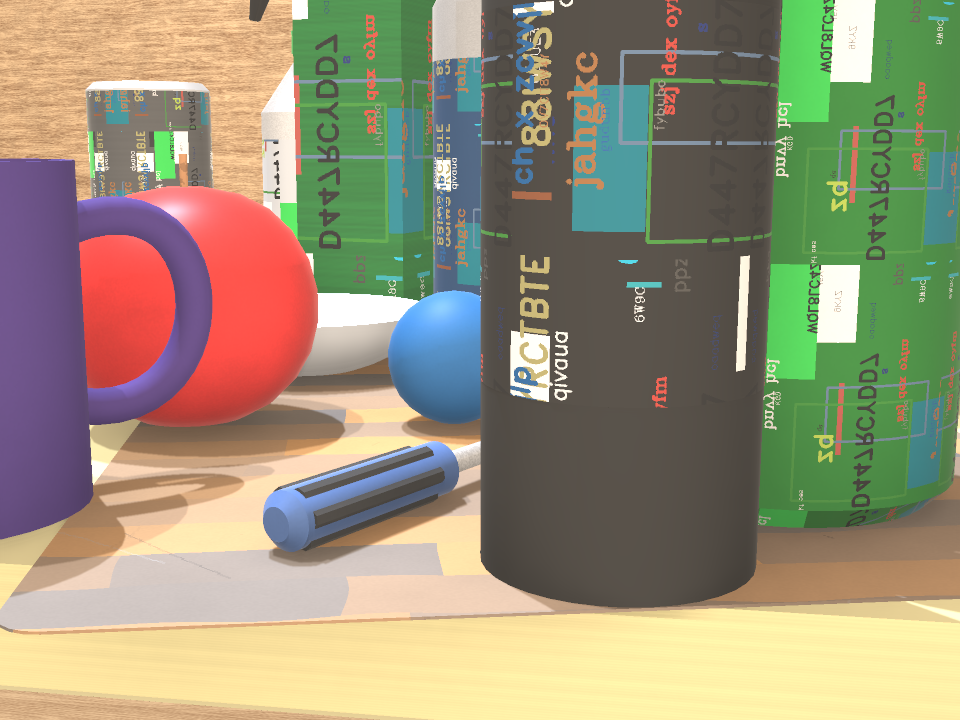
Let me know whether the screwdriver at (363, 494) is farther from the camera than 200 millimetres.
Answer: yes
What's the camera's distance to the mug at (55, 337)? Give it in millimetres.
Answer: 284 millimetres
Now determine: pixel (834, 42) or the ball at (439, 357), which is farther from the camera?
Answer: the ball at (439, 357)
How much further from the lens than pixel (849, 59) is pixel (462, 16)? Give it in millimetres.
Answer: 163 millimetres
